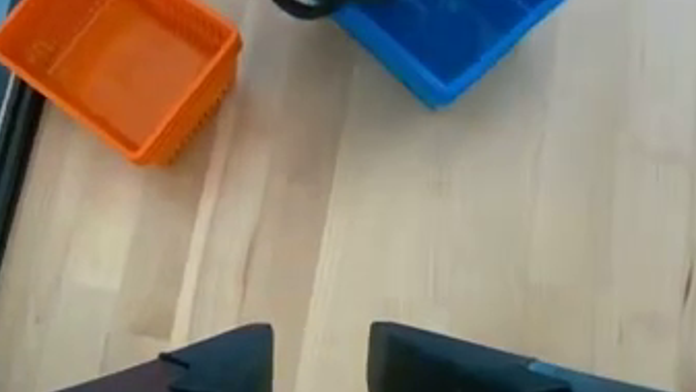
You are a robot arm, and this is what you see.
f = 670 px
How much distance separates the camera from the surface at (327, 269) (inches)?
It's about 18.7 inches away.
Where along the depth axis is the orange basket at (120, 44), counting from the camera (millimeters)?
I'd estimate 519 millimeters.
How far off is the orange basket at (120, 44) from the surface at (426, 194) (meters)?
I'd say 0.265 meters.
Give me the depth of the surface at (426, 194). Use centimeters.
Depth: 48.9 centimeters.
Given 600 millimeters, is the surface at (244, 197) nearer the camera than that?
yep
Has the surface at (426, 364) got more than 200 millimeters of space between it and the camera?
nope
